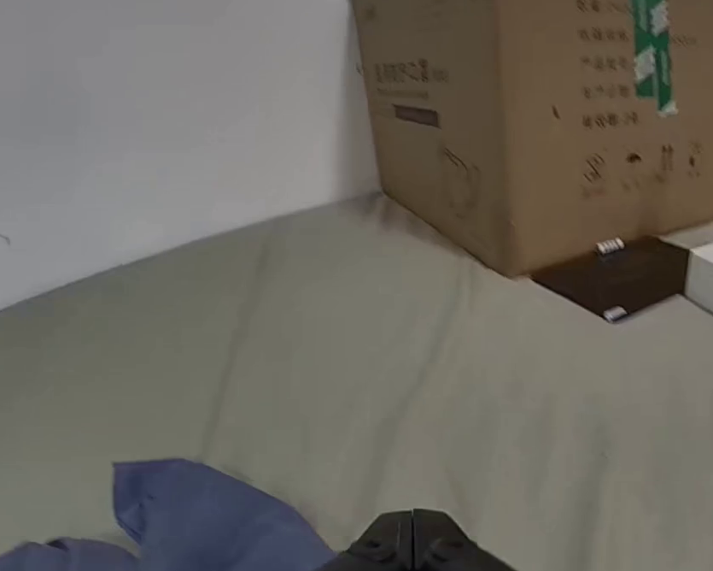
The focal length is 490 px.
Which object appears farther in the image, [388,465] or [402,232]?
[402,232]

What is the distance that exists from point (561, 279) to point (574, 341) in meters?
0.156

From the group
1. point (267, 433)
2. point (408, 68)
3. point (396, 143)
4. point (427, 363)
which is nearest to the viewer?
point (267, 433)

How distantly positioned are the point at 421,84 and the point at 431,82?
48mm

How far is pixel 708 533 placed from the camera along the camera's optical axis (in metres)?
0.251

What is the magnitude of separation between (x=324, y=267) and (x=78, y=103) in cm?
68.1

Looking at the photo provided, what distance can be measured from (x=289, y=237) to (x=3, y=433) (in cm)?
64.0

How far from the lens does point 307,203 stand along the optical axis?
1.157 meters

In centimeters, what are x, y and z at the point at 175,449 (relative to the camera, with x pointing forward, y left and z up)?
(45.0, 18.5, -16.0)

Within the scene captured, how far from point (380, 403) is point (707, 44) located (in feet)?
2.475

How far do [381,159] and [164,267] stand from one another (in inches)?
21.38

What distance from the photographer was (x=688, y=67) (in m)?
0.595

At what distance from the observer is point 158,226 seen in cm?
106.9

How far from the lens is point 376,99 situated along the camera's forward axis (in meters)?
1.032

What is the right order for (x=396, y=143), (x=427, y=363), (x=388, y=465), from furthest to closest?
1. (x=396, y=143)
2. (x=427, y=363)
3. (x=388, y=465)

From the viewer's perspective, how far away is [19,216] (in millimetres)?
953

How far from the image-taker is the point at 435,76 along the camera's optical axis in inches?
28.59

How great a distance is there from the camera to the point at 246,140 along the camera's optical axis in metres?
1.063

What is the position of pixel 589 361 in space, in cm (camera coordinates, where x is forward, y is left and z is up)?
(45.9, -24.1, -7.7)

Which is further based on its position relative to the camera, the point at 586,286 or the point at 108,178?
the point at 108,178

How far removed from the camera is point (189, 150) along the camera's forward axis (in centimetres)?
103.3

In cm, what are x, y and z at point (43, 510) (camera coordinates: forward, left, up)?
(39.4, 32.3, -21.8)

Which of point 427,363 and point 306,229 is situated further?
point 306,229
